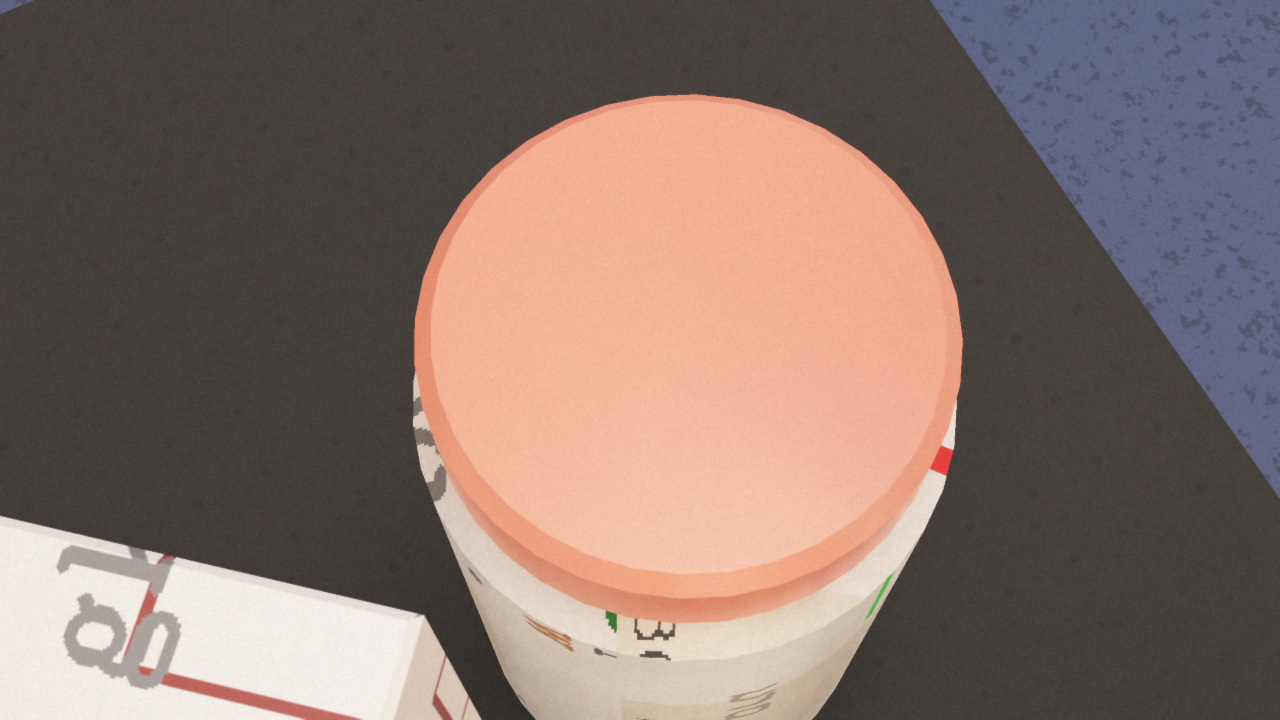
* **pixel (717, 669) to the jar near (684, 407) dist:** 3.4 cm
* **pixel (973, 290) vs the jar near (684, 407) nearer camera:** the jar near (684, 407)
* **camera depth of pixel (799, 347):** 17.0 cm
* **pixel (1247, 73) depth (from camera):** 112.9 cm
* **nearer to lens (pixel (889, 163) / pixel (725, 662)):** pixel (725, 662)
